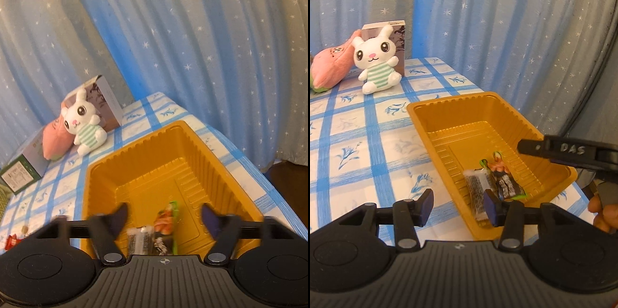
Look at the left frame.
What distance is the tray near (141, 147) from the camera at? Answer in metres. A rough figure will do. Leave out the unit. 0.34
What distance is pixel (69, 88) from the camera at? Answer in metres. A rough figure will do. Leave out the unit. 0.78
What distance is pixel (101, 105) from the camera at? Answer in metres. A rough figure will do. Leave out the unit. 0.55
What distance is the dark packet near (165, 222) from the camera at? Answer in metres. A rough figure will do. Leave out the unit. 0.22
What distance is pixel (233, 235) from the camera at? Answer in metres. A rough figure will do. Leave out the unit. 0.07
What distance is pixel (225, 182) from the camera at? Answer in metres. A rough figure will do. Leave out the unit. 0.19
